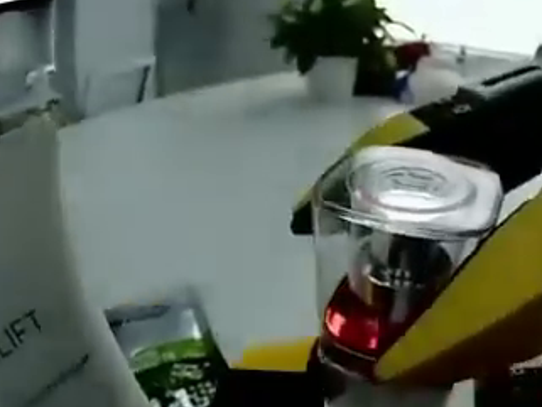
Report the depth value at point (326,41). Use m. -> 0.825m
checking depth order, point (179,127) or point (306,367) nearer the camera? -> point (306,367)
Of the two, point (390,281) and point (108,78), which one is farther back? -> point (108,78)
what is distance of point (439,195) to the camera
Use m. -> 0.067m
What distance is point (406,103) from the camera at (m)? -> 0.907m
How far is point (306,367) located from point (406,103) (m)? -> 0.950m
